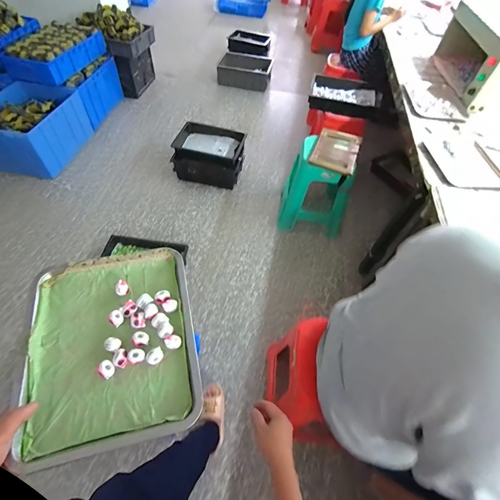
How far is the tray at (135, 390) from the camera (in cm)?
46.9
